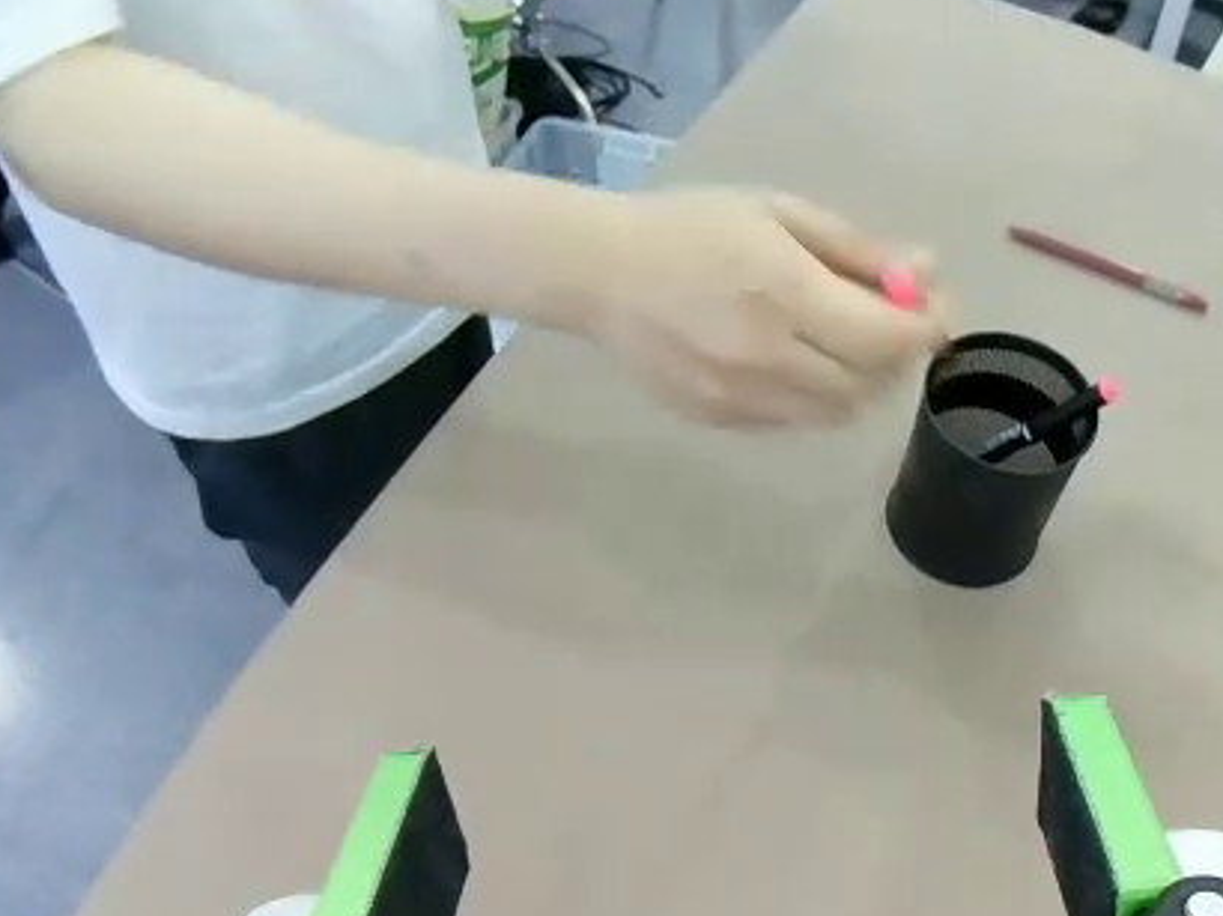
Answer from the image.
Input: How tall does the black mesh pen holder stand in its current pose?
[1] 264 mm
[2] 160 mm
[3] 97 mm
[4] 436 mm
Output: 3
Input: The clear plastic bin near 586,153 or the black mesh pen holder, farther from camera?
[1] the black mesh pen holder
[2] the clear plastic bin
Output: 2
